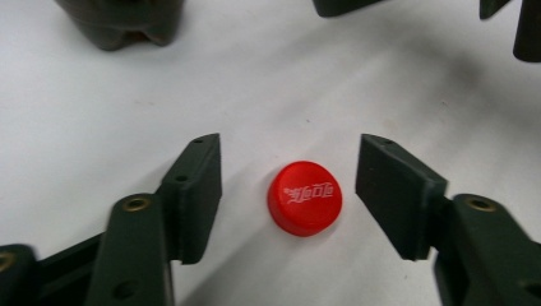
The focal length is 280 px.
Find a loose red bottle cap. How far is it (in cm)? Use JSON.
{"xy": [305, 196], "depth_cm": 11.2}
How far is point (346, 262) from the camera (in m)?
0.112
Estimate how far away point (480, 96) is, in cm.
18.0
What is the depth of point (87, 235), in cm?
9.5
